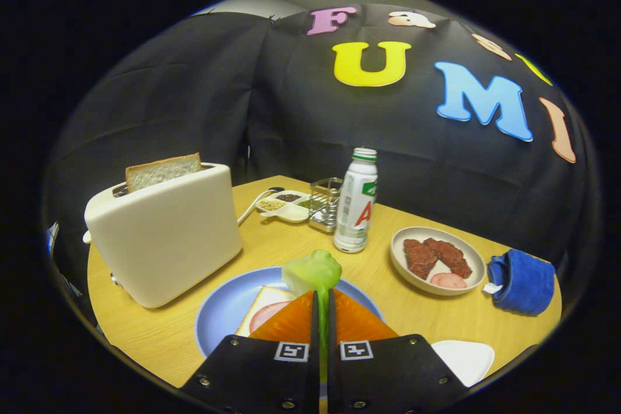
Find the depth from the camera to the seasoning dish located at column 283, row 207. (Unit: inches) 18.1 inches
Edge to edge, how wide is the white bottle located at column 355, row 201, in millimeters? 60 millimeters
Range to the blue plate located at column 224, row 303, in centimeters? 17.5 centimeters
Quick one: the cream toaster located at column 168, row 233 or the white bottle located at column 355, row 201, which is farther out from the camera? the white bottle
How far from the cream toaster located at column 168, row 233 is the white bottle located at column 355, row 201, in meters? 0.272 meters
